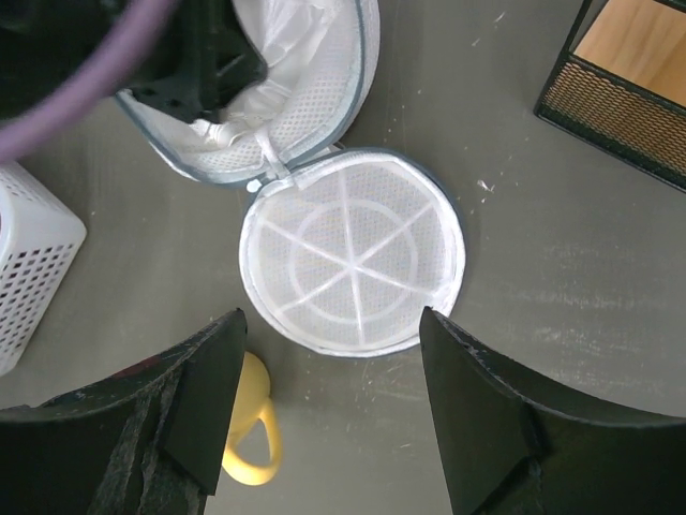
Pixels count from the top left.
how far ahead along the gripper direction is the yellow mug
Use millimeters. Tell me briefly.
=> Approximately 39 mm.
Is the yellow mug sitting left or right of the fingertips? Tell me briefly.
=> Left, I think.
